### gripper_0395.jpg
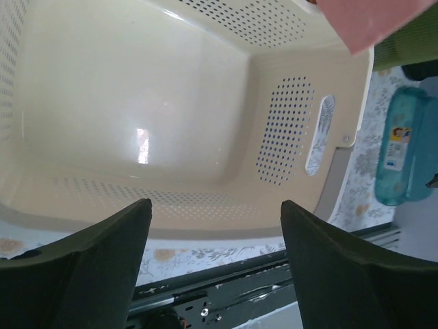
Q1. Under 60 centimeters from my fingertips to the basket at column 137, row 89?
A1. yes

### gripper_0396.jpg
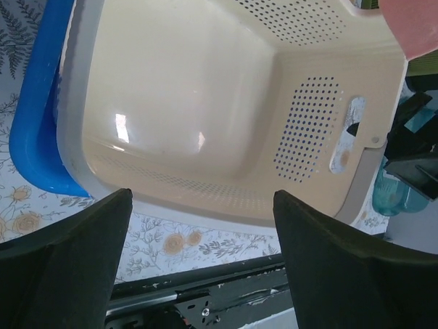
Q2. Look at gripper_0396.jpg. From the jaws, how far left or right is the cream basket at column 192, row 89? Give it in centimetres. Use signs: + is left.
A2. 1.9

